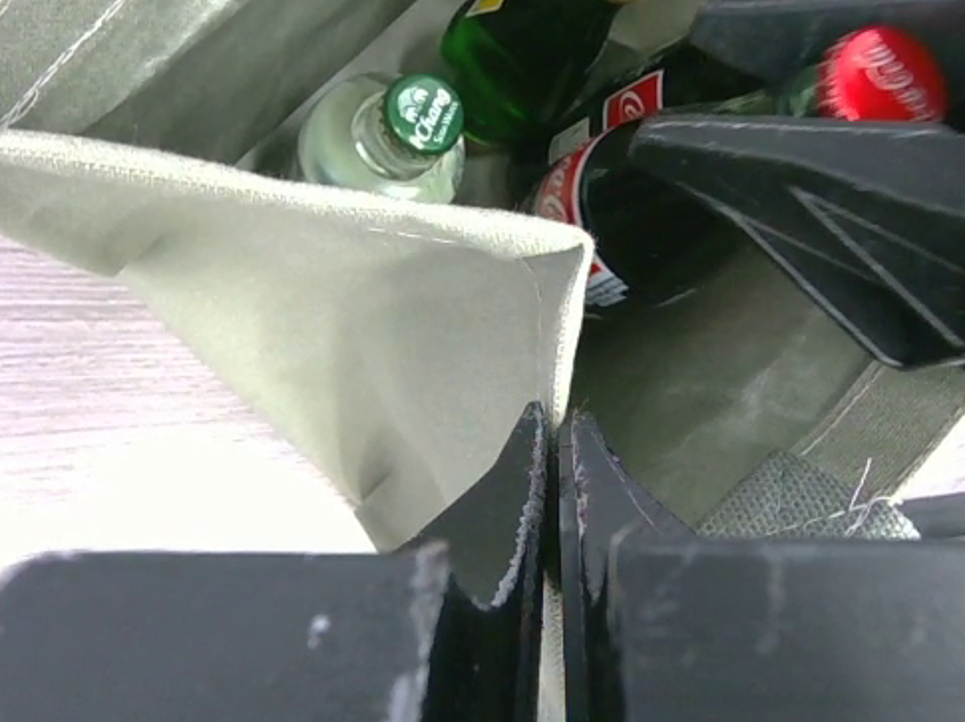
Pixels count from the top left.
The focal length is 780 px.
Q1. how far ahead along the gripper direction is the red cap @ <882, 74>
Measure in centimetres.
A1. 4.9

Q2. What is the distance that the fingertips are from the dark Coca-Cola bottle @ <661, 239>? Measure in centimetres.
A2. 12.2

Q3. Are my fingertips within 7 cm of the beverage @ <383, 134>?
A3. no

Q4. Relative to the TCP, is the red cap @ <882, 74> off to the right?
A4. yes

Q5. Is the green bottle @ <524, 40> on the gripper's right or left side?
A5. left

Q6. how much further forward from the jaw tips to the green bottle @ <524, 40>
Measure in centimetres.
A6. 21.2

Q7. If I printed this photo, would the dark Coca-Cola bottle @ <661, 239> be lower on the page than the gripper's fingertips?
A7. no

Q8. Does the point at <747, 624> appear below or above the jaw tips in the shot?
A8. below

